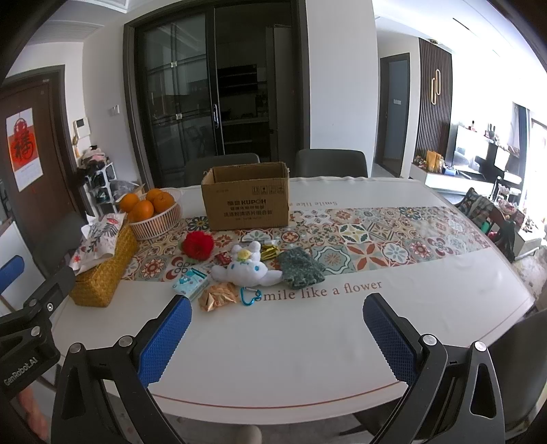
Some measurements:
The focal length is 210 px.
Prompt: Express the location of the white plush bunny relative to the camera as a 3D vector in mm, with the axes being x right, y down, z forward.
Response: (-60, 70, 407)

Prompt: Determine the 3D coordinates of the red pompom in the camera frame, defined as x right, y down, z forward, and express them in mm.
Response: (-184, 22, 472)

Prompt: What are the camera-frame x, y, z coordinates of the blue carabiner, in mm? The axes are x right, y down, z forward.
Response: (-40, 117, 421)

